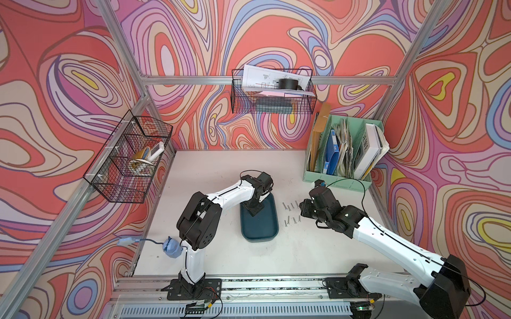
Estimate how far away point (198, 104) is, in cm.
103.0
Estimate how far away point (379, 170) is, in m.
1.073
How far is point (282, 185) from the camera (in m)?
1.061
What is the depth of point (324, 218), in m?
0.625
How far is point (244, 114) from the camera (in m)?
1.080
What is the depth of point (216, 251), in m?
0.847
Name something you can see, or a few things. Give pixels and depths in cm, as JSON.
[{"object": "brown folder", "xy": [322, 116], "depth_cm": 89.4}, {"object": "stack of magazines", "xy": [346, 169], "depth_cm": 99.8}, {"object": "tape rolls in basket", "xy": [145, 155], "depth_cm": 76.4}, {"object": "white book", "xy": [372, 146], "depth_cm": 87.3}, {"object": "blue folder", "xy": [333, 151], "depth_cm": 91.9}, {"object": "green file organizer", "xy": [331, 159], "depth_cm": 95.6}]
